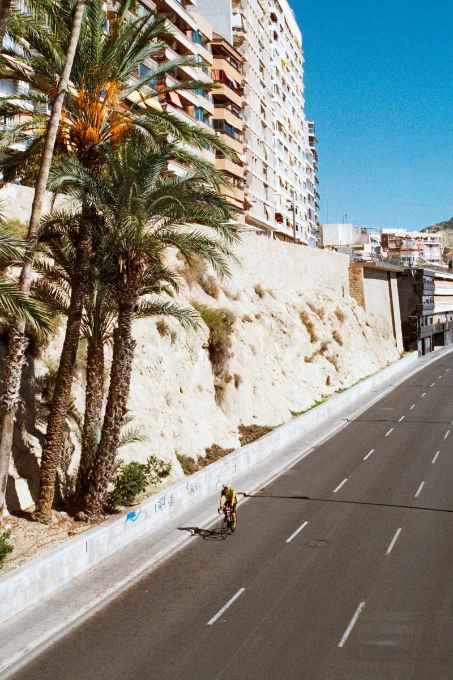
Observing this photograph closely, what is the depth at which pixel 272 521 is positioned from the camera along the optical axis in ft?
59.8

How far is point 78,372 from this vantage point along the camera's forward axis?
19.9 metres

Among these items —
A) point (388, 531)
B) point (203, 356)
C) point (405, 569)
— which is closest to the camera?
point (405, 569)

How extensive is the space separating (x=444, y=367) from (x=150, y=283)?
153ft

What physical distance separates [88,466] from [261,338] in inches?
750

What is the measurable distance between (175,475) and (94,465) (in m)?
4.72

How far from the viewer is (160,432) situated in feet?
72.0

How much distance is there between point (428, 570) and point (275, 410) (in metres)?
17.6

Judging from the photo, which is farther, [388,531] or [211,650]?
[388,531]

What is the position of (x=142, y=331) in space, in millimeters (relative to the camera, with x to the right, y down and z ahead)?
(-3202, -334, 24234)

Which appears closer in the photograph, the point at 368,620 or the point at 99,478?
the point at 368,620

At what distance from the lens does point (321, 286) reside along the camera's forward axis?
170ft

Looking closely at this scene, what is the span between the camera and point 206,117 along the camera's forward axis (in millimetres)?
55000

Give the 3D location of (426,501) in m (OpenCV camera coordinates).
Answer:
(6.24, 5.02, 19.84)

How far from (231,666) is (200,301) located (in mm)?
22720

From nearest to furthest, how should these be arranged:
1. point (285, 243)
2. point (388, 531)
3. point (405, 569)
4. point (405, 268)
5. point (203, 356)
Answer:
point (405, 569), point (388, 531), point (203, 356), point (285, 243), point (405, 268)

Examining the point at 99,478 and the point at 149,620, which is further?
the point at 99,478

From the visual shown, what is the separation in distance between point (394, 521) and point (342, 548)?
2815 mm

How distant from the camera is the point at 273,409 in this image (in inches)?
1237

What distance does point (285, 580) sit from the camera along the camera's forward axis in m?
13.8

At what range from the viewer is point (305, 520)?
59.7 ft

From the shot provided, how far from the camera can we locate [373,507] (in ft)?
63.2

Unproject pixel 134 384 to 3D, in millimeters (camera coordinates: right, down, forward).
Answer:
(-3215, 1553, 22234)
